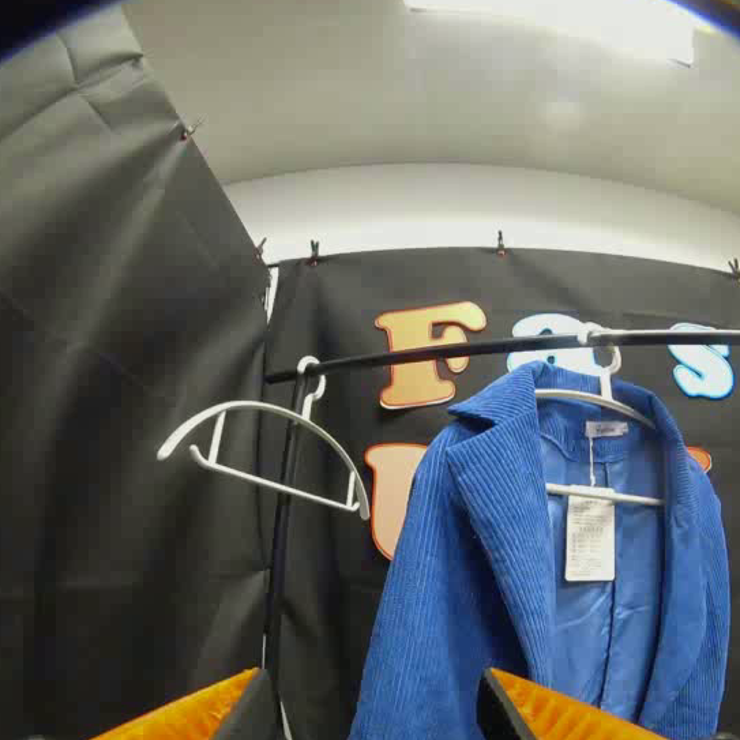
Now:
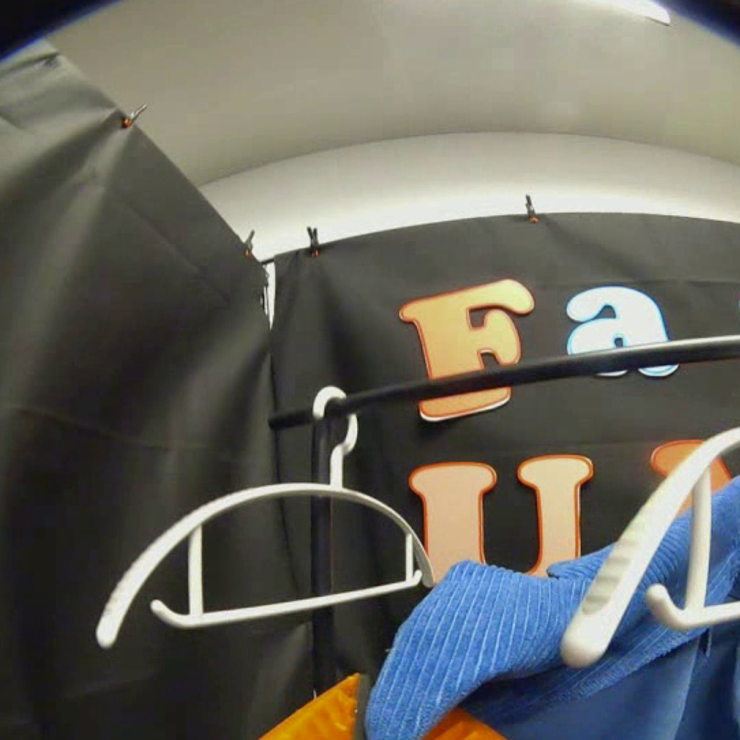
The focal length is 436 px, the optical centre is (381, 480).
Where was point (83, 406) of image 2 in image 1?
[125, 357]
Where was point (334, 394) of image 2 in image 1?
[312, 361]
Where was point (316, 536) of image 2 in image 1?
[288, 450]
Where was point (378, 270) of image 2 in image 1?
[363, 283]
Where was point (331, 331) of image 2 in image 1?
[317, 331]
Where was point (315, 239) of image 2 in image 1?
[316, 251]
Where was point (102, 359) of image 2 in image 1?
[143, 325]
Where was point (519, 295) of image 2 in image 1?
[475, 315]
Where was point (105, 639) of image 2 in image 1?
[169, 451]
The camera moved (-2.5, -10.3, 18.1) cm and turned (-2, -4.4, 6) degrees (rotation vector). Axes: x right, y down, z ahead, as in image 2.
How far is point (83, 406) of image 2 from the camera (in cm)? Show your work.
Match in image 1: (125, 357)
Lens distortion: too large to triangulate
Depth ≈ 44.3 cm
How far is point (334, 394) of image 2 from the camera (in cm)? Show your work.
Match in image 1: (312, 361)
Lens distortion: too large to triangulate
Depth ≈ 35.8 cm
